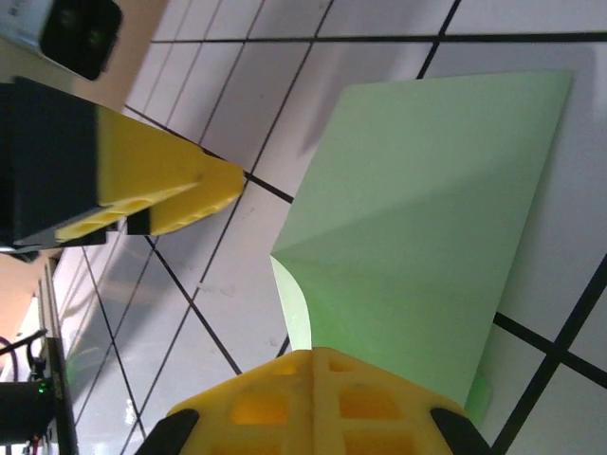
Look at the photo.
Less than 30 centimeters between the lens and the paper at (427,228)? Yes
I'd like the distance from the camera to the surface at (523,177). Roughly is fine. 13 centimeters
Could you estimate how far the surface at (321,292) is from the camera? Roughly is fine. 17 centimeters
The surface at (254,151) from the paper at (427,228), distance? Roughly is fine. 15 centimeters
